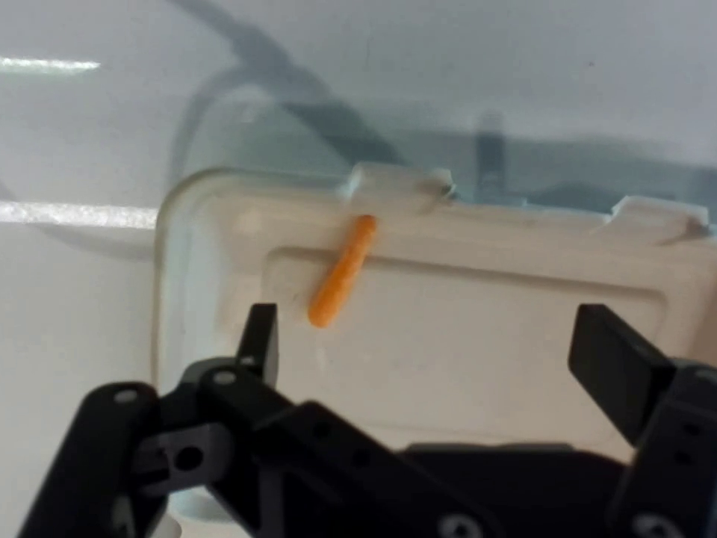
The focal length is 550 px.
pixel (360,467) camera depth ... 8.4 cm
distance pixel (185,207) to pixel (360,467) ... 11.0 cm
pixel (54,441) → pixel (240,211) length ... 14.5 cm
